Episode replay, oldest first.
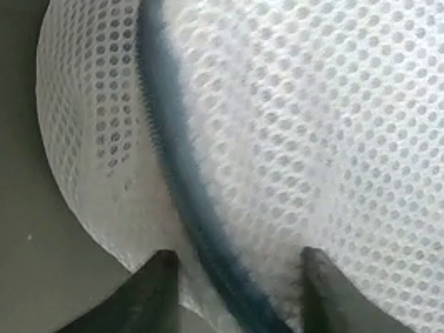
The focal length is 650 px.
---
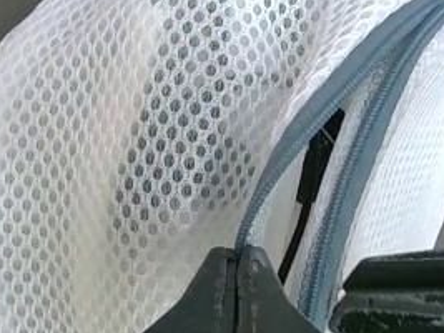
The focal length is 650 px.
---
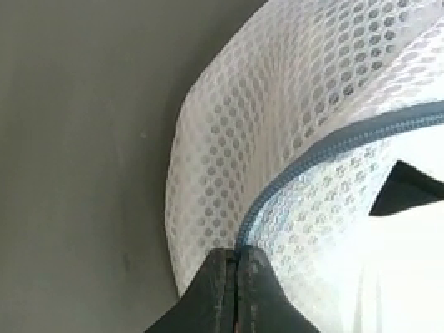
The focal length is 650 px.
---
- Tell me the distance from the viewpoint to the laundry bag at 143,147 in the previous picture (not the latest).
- 159 mm.
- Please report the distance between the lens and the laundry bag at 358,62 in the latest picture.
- 150 mm.
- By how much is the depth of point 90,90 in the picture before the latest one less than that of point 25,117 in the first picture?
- 55 mm.
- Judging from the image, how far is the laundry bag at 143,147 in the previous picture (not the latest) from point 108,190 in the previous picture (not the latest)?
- 14 mm.
